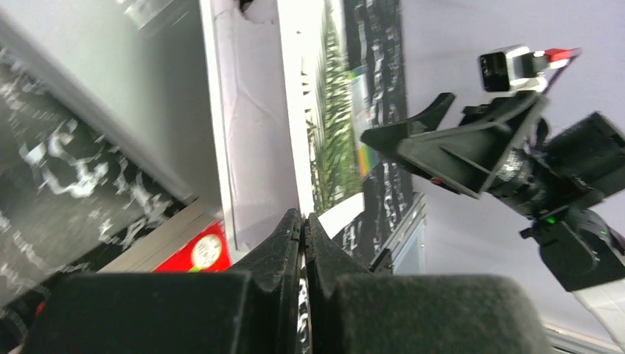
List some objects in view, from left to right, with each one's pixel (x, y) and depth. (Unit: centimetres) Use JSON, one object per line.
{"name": "gray metal panel", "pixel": [134, 71], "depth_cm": 17.4}
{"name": "red box", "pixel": [207, 251], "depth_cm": 22.4}

